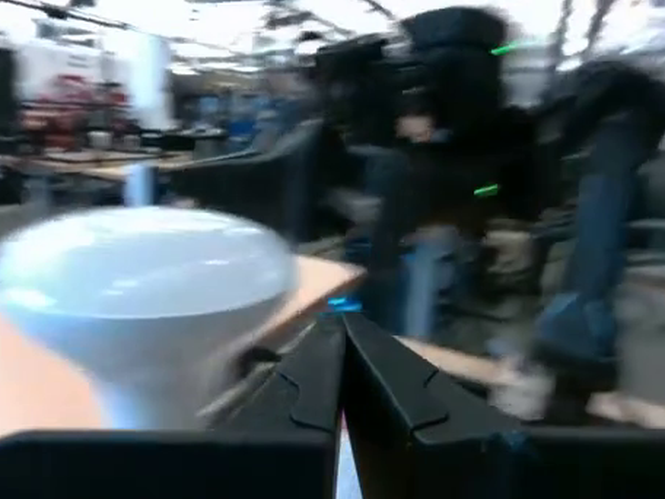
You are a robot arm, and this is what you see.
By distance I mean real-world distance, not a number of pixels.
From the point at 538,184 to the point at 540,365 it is 35 centimeters.
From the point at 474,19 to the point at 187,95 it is 477 centimeters.
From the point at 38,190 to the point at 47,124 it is 54 centimeters.
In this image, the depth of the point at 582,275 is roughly 52 centimeters.
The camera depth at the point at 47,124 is 325 centimeters.
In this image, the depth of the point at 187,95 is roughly 458 centimeters.
